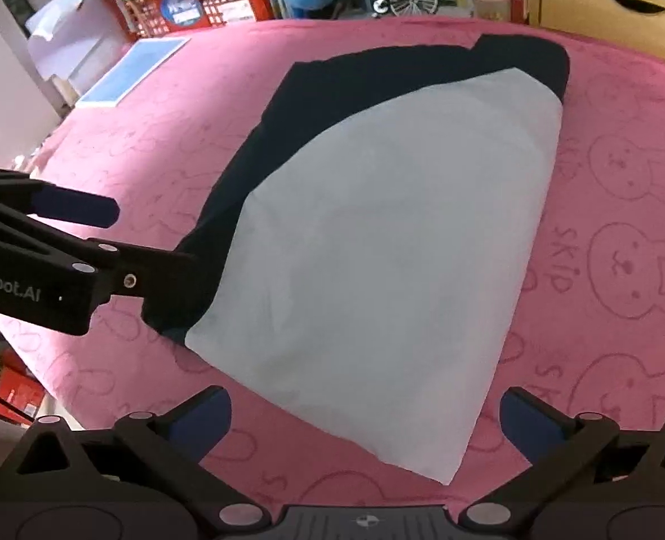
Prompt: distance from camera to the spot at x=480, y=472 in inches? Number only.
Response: 7.4

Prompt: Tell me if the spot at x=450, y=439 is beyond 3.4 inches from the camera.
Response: yes

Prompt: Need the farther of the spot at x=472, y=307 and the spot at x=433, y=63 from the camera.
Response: spot at x=433, y=63

